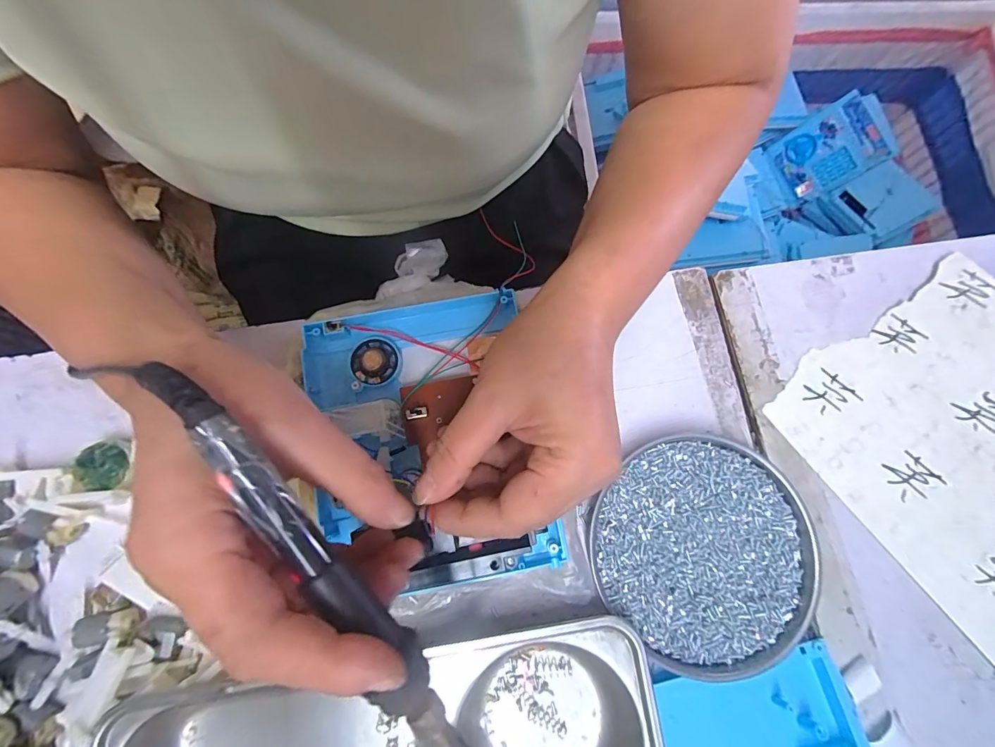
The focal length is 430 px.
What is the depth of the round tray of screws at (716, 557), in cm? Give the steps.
Edges: (702, 434), (702, 681)
True size ≈ 15.3 cm
Size in pixels = 681 − 434 = 247 px
Depth = focal length × true size / size in pixels = 430 × 15.3 / 247 = 26.6 cm
